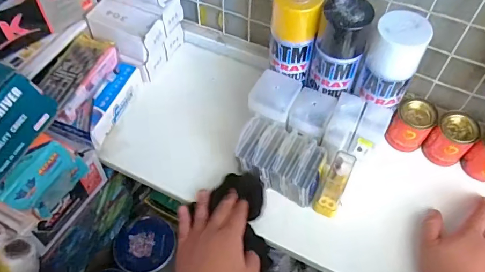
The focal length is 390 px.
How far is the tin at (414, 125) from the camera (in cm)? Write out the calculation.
Opposite edges: (428, 101), (393, 148)
True size ≈ 8.7 cm
Size in the image = sqrt((428 - 393)^2 + (148 - 101)^2) = 59 px
Depth = focal length * true size / size in the image = 390 * 8.7 / 59 = 57.5 cm
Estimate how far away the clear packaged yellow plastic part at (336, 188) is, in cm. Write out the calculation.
Opposite edges: (346, 152), (322, 215)
True size ≈ 9.1 cm
Size in the image = sqrt((346 - 322)^2 + (215 - 152)^2) = 67 px
Depth = focal length * true size / size in the image = 390 * 9.1 / 67 = 53.0 cm
